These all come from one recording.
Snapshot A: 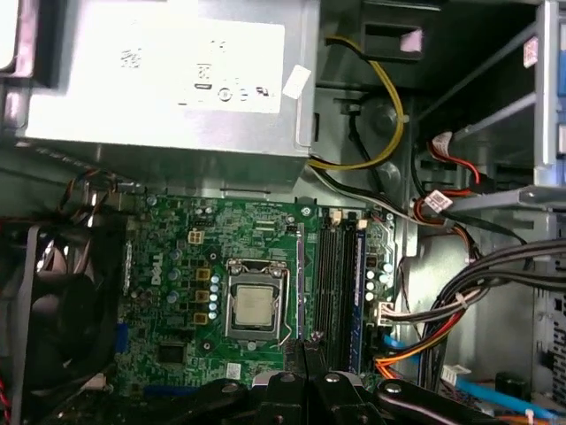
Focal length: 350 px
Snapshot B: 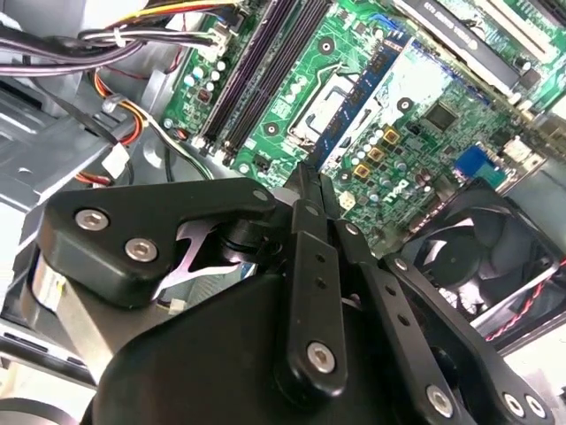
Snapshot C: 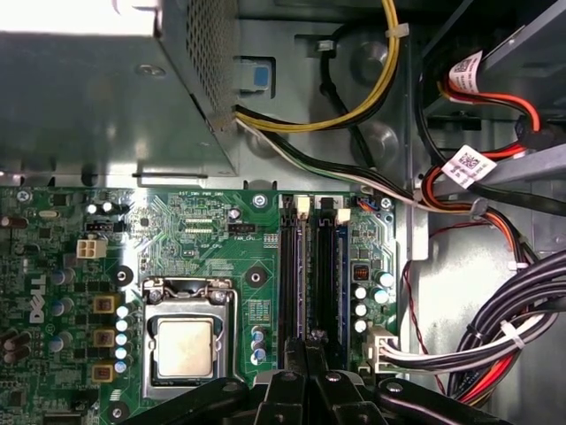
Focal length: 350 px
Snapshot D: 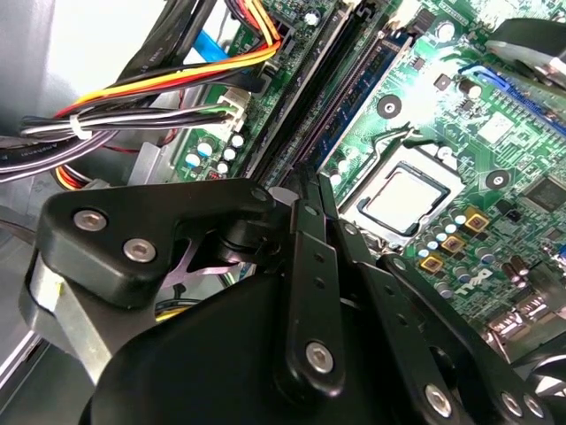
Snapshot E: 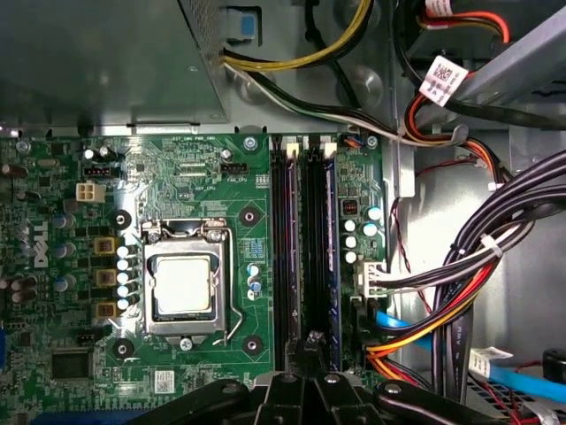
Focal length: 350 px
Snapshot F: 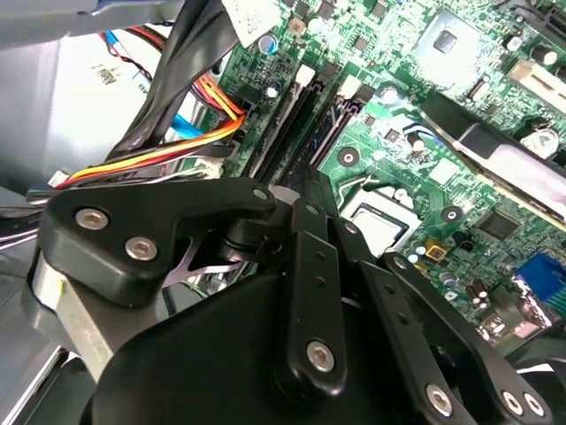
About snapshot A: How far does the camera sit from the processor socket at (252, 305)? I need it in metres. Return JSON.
{"answer_m": 0.290}

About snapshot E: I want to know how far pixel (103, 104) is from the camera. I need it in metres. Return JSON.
{"answer_m": 0.179}

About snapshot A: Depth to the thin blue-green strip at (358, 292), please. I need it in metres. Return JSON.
{"answer_m": 0.282}

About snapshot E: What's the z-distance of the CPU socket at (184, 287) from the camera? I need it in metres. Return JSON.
{"answer_m": 0.199}

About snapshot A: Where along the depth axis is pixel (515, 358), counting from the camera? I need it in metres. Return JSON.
{"answer_m": 0.321}

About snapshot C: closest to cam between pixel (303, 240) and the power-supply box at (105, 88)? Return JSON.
{"answer": "power-supply box at (105, 88)"}

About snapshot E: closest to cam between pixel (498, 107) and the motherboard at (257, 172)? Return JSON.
{"answer": "pixel (498, 107)"}

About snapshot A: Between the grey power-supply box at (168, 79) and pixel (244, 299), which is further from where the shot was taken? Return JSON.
{"answer": "pixel (244, 299)"}

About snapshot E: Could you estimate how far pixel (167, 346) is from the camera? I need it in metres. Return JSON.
{"answer_m": 0.203}

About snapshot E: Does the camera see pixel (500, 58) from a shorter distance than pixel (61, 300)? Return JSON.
{"answer": true}

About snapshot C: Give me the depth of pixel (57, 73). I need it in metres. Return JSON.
{"answer_m": 0.074}

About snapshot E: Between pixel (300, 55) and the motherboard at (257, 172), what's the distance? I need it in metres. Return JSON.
{"answer_m": 0.082}

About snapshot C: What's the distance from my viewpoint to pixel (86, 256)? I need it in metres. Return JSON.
{"answer_m": 0.186}

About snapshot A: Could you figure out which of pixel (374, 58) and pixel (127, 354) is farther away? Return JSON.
{"answer": "pixel (127, 354)"}

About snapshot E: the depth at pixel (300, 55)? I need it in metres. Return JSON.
{"answer_m": 0.221}

